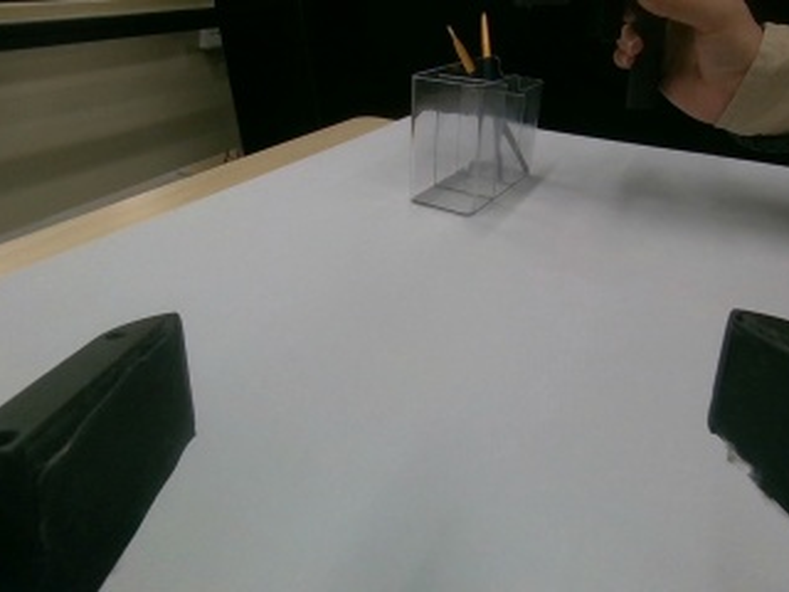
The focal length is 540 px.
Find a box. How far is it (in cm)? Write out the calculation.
Position in the image: (474, 114)
Edge pixels: (461, 213), (477, 78)
Size in the image = √((477 - 461)² + (213 - 78)²) = 136 px
Physical size ≈ 10.1 cm
Depth = focal length × physical size / size in the image = 540 × 10.1 / 136 = 40.1 cm
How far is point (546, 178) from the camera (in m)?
0.50
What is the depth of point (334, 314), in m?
0.31
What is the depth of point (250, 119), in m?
1.38
